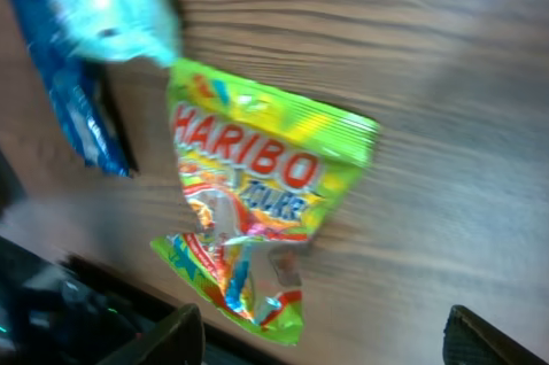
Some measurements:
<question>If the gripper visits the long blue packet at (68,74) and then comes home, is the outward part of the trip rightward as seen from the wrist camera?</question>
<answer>No</answer>
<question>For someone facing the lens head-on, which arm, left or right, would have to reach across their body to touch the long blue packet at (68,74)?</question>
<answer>Left</answer>
